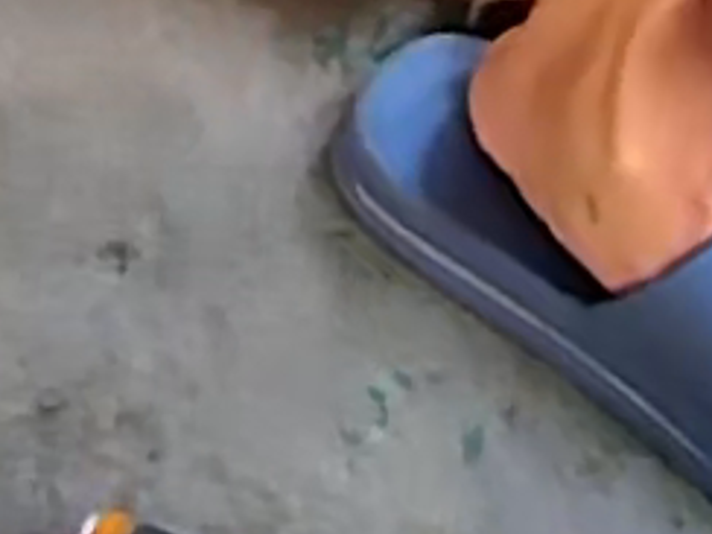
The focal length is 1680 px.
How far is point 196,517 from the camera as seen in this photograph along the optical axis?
57.9 cm

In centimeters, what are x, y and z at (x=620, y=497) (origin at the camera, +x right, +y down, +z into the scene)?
(9.2, 8.0, 58.8)

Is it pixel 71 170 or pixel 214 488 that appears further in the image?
pixel 71 170

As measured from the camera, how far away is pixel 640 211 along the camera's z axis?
21.56 inches

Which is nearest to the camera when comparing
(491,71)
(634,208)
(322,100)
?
(634,208)

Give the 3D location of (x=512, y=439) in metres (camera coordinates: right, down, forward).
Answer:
(0.055, 0.061, 0.595)

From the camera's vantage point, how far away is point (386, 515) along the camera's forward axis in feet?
1.91

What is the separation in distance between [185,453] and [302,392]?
0.155 feet

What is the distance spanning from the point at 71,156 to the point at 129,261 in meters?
0.06

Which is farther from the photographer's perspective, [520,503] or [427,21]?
[427,21]

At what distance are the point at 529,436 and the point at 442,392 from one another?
35mm

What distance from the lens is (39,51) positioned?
0.68 meters

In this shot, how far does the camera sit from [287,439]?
0.59 m

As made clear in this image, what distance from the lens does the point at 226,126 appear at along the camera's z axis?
2.174ft

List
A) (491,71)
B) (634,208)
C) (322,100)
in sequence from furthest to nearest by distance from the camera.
1. (322,100)
2. (491,71)
3. (634,208)

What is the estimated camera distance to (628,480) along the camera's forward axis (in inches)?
23.24

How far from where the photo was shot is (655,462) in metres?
0.59

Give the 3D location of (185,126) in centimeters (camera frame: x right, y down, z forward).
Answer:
(-6.7, -5.5, 66.2)

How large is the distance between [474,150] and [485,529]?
14.1 cm

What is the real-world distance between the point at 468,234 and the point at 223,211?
0.320 feet

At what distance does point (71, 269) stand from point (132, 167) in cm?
5.0

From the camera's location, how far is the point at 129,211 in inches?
25.14

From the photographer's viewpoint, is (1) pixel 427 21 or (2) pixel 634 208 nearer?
(2) pixel 634 208
